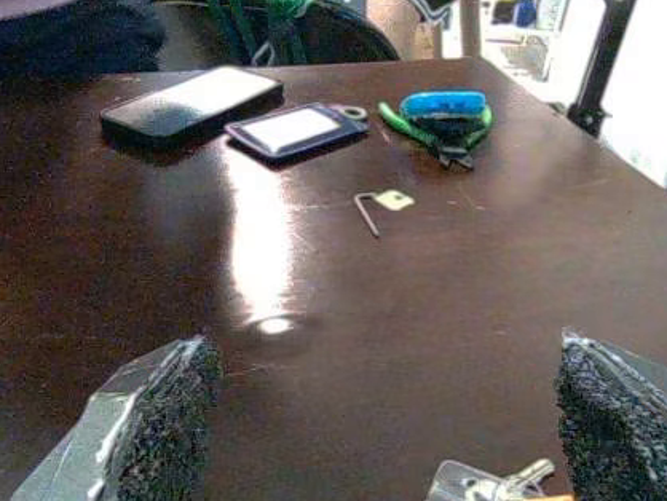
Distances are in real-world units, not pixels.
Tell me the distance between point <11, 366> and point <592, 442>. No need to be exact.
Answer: about 29 centimeters
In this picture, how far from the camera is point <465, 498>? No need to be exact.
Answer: about 26 centimeters
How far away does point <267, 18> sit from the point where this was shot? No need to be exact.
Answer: about 86 centimeters
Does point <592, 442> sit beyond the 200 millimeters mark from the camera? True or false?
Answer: false
